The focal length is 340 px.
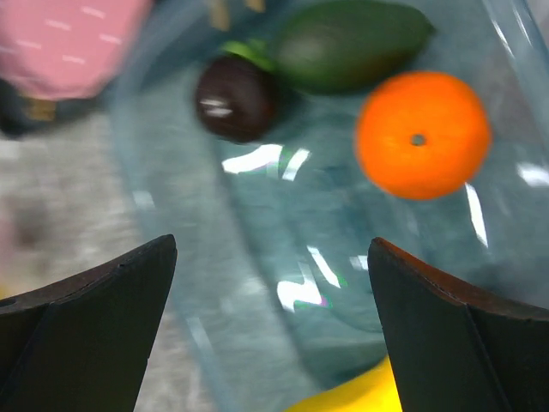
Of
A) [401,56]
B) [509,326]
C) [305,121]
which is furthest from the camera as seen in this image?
[305,121]

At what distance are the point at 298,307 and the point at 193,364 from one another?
135 millimetres

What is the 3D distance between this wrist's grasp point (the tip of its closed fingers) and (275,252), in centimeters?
14.6

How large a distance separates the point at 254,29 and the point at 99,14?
0.148 metres

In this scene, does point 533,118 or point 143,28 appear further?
point 143,28

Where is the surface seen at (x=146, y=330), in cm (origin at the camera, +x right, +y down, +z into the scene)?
(-4.8, 4.5, 12.0)

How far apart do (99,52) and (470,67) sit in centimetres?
30.8

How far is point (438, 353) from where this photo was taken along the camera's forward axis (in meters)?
0.082

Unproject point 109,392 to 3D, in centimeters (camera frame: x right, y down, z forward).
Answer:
(-4.9, 5.4, 9.5)

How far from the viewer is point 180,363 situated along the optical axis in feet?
1.134

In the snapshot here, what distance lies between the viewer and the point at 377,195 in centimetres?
25.9

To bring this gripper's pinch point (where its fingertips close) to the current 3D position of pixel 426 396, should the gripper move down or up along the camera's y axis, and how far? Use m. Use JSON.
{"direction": "down", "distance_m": 0.032}

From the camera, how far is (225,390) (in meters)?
0.333

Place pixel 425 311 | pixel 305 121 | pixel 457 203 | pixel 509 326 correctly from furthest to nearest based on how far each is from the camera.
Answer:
pixel 305 121 → pixel 457 203 → pixel 425 311 → pixel 509 326

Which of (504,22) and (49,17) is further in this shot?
(49,17)

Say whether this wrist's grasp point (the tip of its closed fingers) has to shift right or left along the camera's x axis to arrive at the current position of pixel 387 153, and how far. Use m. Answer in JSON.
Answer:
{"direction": "right", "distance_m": 0.066}

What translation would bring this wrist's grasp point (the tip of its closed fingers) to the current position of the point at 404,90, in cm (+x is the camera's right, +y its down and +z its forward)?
(7.4, -8.2, 3.8)

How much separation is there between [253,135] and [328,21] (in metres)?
0.085

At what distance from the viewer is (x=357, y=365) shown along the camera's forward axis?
0.286 meters

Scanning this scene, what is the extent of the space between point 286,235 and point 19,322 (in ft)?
0.758

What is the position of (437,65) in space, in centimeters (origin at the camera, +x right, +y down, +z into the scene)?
(10.9, -9.7, 23.3)

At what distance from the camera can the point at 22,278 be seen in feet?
1.313

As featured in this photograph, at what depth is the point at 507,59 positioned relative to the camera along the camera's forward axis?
22.1 centimetres

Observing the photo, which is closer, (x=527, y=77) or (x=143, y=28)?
(x=527, y=77)

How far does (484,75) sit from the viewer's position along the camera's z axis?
22.6 centimetres

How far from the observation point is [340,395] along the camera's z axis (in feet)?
0.812

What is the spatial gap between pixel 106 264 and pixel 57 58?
0.309 meters
